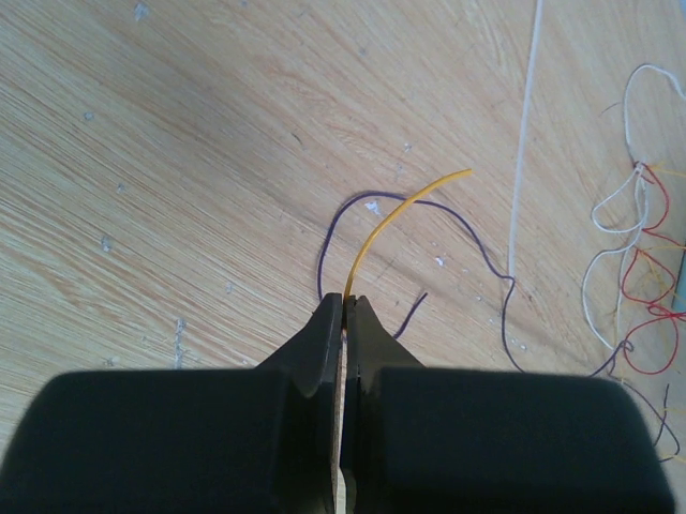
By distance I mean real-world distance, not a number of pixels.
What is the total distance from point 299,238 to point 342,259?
3.0cm

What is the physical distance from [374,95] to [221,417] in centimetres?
22.7

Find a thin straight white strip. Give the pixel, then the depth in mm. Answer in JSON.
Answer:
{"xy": [522, 141], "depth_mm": 313}

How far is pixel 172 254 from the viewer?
0.603 ft

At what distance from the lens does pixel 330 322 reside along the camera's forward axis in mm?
110

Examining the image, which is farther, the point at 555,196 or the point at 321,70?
the point at 555,196

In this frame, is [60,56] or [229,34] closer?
[60,56]

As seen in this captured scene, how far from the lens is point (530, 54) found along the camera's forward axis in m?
0.30

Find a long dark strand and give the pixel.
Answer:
[488,258]

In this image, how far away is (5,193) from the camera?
149mm

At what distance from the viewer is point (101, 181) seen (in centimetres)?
16.5

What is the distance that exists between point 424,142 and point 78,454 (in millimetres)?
253

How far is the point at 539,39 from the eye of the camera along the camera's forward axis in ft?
1.01

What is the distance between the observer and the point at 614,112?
384 mm

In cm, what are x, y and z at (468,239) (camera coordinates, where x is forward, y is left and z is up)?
(29.2, -8.7, 1.3)

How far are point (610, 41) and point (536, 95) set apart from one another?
0.12 metres

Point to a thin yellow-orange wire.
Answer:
(397, 214)

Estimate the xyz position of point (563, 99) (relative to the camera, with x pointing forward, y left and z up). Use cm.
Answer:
(33.6, -17.8, 12.8)

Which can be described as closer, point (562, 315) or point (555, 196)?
point (555, 196)

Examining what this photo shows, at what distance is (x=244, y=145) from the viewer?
196 mm
